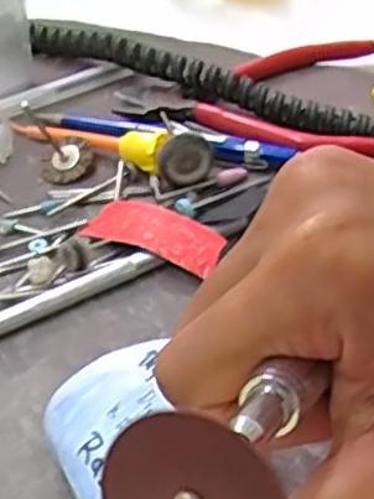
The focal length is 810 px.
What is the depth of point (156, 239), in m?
0.31
